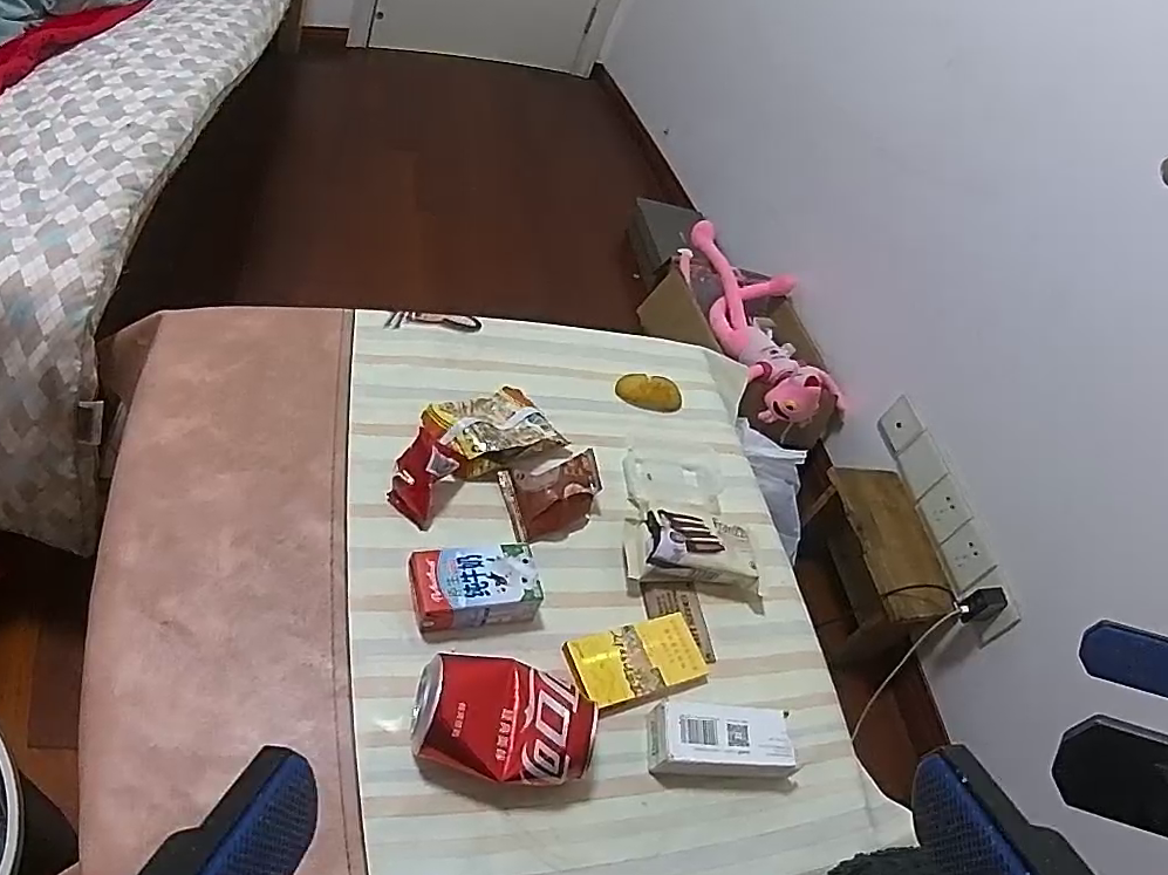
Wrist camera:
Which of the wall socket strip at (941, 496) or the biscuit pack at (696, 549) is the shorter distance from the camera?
The biscuit pack

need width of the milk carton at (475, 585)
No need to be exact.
6 cm

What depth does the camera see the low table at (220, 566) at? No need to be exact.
46 cm

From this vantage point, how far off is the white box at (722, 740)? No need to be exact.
51 cm

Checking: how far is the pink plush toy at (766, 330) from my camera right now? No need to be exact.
132 cm

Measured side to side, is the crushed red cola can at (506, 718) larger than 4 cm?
Yes

